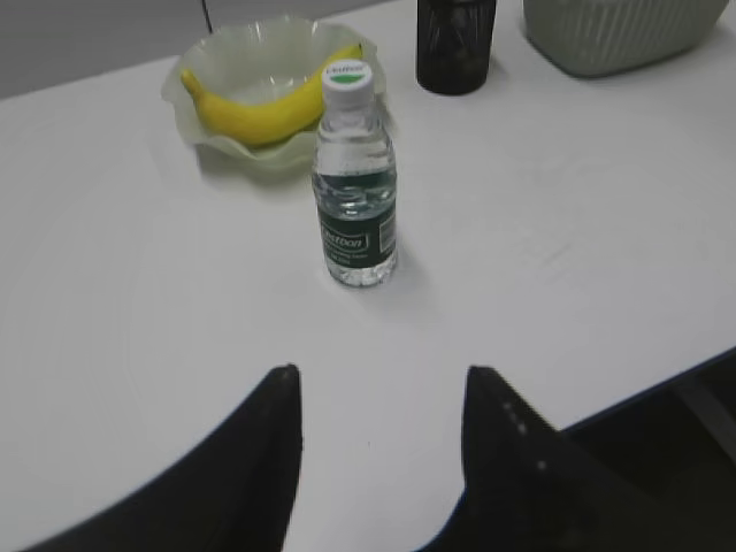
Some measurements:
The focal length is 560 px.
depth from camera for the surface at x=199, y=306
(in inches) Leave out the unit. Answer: 17.2
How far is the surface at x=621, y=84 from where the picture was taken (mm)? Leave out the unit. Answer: 603
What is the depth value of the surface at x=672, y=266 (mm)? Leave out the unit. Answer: 444
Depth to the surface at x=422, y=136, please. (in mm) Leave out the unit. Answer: 562
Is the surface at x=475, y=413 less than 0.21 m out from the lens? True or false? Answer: true
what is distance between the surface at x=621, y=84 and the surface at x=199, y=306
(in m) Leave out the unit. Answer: 0.483
